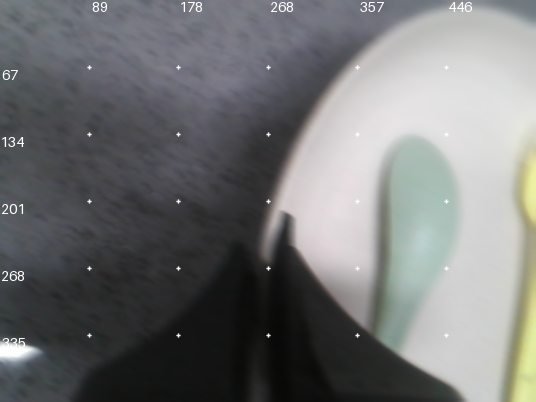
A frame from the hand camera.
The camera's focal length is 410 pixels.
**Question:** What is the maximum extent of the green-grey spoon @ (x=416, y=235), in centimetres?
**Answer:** about 9 cm

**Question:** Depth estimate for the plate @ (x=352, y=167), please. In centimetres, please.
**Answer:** about 17 cm

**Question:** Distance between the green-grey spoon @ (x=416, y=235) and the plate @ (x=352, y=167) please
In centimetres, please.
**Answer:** about 5 cm

